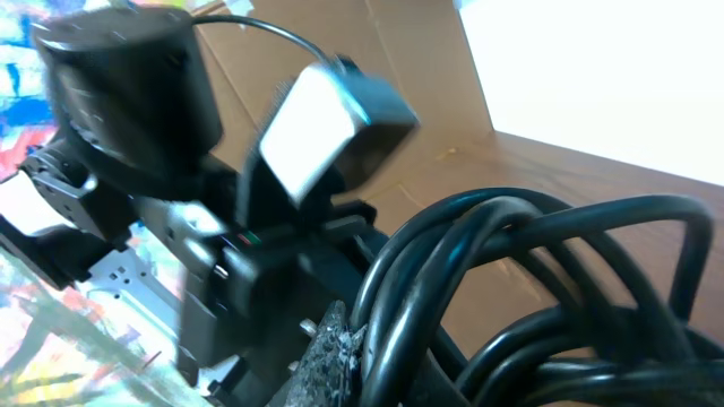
the point at (x=188, y=233)/the point at (x=436, y=284) farther from lens	point at (x=188, y=233)
Euclidean the point at (x=188, y=233)–the point at (x=436, y=284) (cm)	12.8
viewer distance to the point at (x=94, y=288) (cm)	38.7
the point at (x=94, y=288) to the point at (x=606, y=44) dist (cm)	84.4
the point at (x=165, y=79) depth (from camera) (cm)	14.5
straight-line distance the point at (x=39, y=311) to the point at (x=32, y=378) (cm)	20.8
